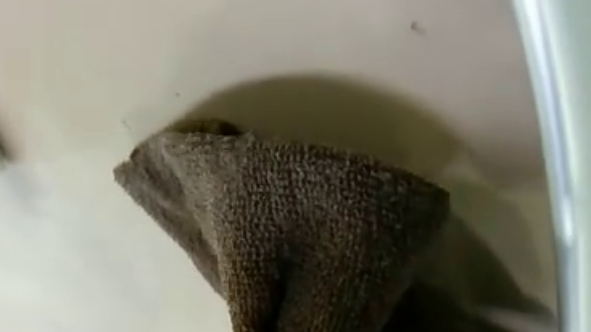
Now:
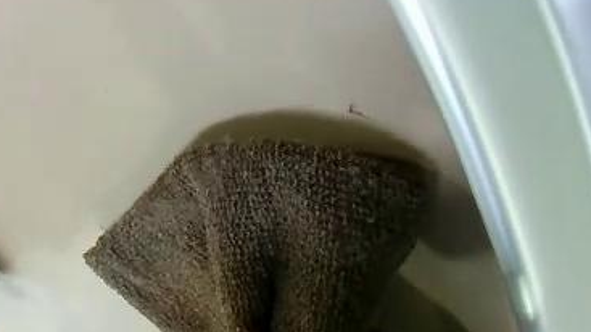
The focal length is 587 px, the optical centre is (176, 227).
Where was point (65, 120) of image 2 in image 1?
[109, 17]
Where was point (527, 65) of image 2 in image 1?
out of view
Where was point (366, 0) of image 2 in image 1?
out of view
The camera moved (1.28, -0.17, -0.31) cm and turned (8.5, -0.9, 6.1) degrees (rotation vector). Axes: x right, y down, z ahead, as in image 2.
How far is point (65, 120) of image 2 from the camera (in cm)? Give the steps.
Match in image 1: (109, 17)
Lens distortion: too large to triangulate
Depth by eye ≈ 19.0 cm
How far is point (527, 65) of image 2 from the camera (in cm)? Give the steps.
Match in image 1: out of view, so can't triangulate
Depth by eye ≈ 8.0 cm
